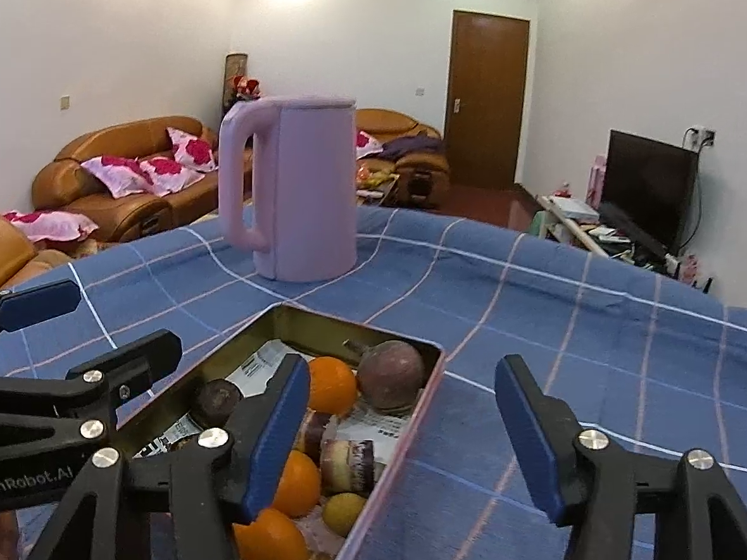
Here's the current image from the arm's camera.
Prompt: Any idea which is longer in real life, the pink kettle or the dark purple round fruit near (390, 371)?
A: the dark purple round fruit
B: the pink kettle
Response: B

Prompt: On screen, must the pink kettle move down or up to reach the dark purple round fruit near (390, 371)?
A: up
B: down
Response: B

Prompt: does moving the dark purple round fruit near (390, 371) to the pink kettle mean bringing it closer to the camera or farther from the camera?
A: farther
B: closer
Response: A

